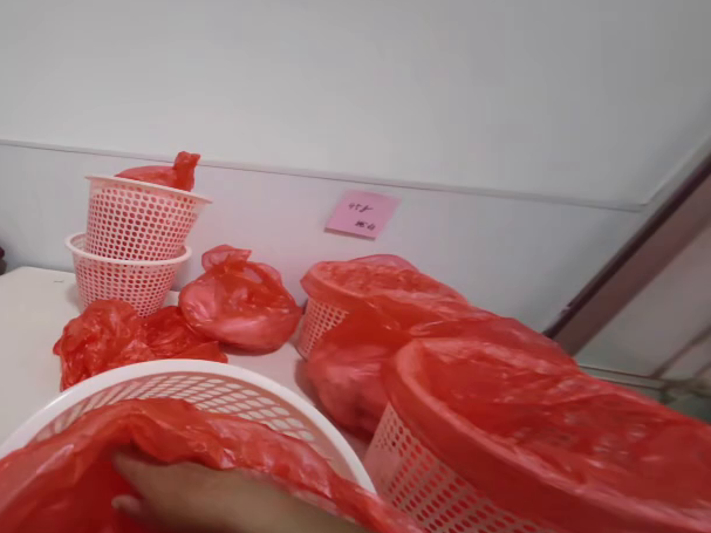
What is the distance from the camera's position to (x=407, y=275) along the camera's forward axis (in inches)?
39.75

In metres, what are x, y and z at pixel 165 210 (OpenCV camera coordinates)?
(-0.332, -0.153, 0.669)

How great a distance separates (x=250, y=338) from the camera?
751 mm

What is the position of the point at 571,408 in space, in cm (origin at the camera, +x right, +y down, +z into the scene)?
(24.6, 24.8, 66.3)

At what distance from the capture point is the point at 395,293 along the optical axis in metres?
0.690

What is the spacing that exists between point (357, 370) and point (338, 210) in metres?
0.597

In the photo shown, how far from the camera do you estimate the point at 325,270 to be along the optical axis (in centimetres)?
92.1

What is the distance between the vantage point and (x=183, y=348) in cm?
70.7

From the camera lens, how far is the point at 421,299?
0.698 metres

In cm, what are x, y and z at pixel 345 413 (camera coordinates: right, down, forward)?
(-1.0, 33.4, 69.6)

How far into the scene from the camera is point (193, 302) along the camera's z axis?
0.803 meters

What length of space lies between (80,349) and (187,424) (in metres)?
0.431

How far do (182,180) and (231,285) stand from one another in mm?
327

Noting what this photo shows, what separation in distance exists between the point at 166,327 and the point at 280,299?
270 millimetres

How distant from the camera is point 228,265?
0.783 meters

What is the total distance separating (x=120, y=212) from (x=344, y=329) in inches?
20.70

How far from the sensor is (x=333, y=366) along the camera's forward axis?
0.722m
